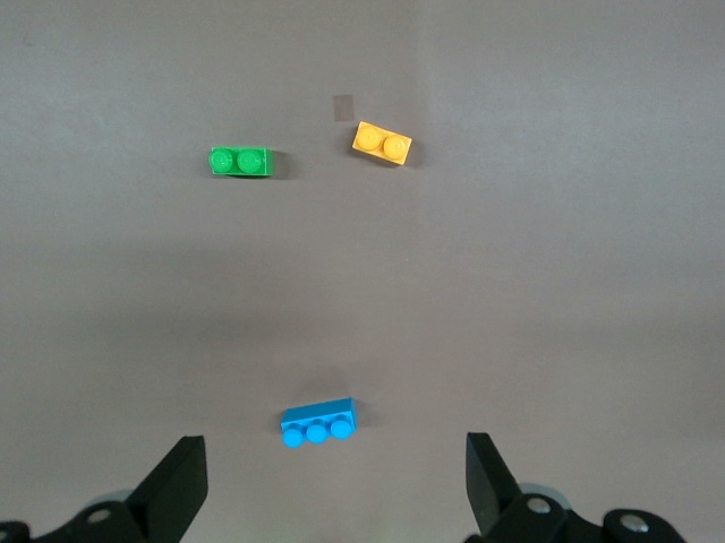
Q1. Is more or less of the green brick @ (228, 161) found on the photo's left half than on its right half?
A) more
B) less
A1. A) more

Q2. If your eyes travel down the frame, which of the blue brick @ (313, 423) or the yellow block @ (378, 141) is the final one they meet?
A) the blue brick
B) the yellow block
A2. A) the blue brick

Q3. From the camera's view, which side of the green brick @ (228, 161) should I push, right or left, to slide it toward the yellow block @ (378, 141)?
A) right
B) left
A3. B) left

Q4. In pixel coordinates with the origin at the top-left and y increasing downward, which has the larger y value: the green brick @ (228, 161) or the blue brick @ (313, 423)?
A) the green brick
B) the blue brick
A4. B) the blue brick

